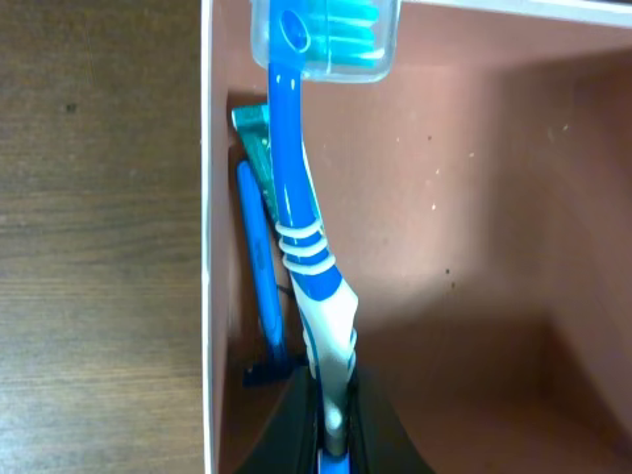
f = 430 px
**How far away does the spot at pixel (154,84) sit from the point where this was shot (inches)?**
The depth is 8.1 inches.

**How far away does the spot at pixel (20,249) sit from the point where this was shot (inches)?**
I'd estimate 8.3 inches.

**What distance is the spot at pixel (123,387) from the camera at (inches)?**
8.9 inches, roughly.

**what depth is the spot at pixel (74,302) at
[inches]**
Looks like 8.6 inches.

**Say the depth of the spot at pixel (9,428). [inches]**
It's 8.8 inches away.

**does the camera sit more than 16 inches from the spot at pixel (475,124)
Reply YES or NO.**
NO

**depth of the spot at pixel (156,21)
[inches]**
Its depth is about 8.0 inches.

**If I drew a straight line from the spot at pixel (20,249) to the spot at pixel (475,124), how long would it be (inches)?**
Just about 9.4 inches.

